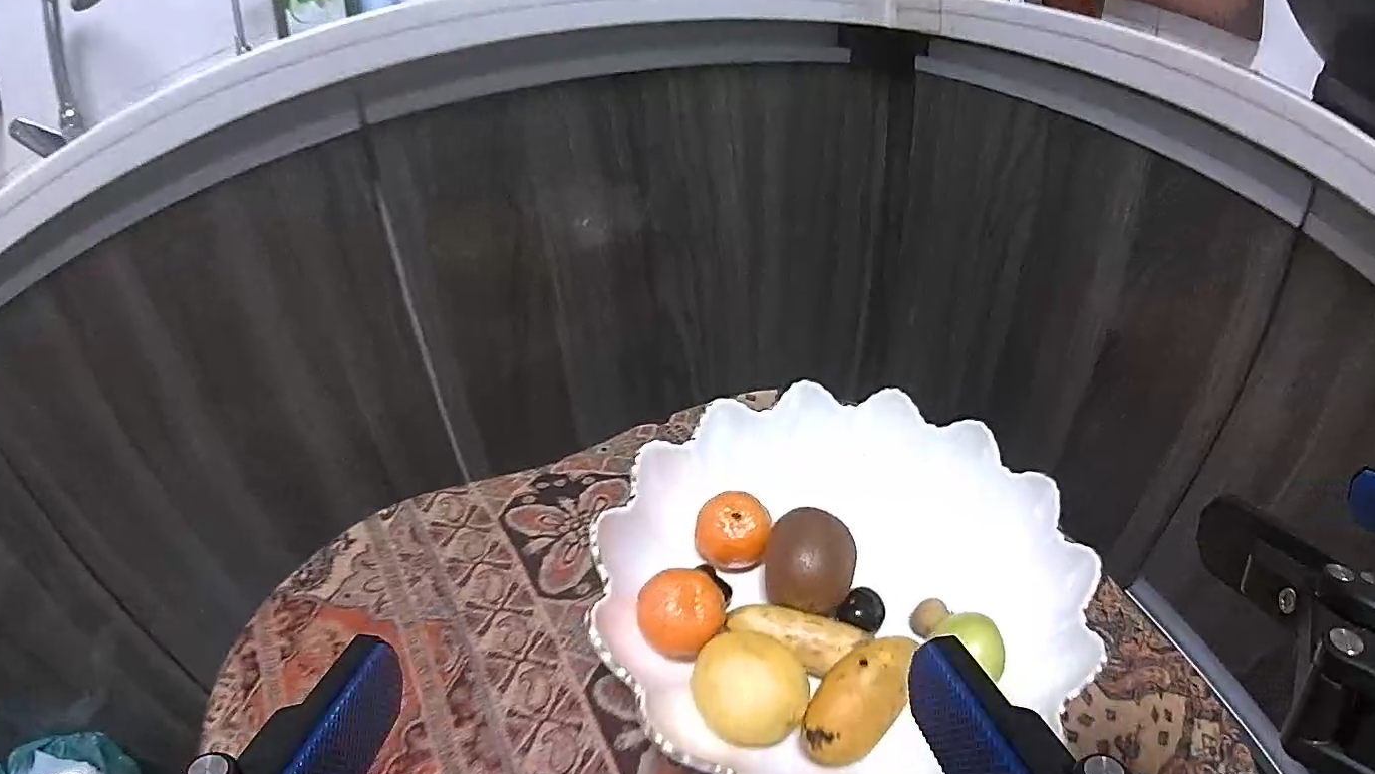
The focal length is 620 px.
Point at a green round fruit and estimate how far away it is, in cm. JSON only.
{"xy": [977, 627], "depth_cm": 27.9}
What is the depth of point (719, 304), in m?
0.543
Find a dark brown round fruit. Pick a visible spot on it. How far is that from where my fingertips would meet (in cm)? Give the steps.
Where the fingertips would meet: at (654, 625), depth ≈ 13.1 cm
Dark brown round fruit: at (810, 560), depth ≈ 31.8 cm
Ahead = object depth − fingertip depth = 31.8 − 13.1 = 18.7 cm
Right of the fingertips ≈ 8.2 cm
Down from the fingertips ≈ 1.6 cm
Distance = √(ahead² + right² + down²) = √(18.7² + 8.2² + 1.6²) = 20.5 cm
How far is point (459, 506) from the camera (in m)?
0.434
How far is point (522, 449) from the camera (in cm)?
54.6
